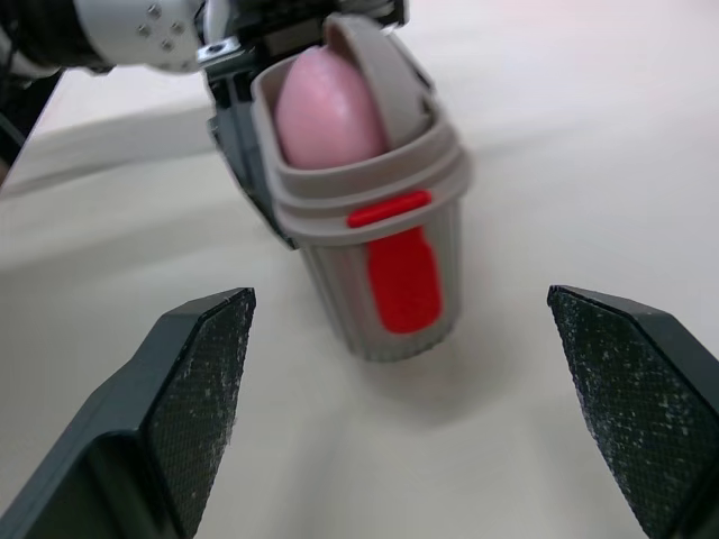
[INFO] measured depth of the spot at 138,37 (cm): 25.2
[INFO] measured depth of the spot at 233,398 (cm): 8.7
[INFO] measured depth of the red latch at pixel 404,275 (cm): 12.1
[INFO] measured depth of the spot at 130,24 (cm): 24.6
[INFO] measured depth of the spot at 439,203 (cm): 11.0
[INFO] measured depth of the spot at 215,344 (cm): 7.8
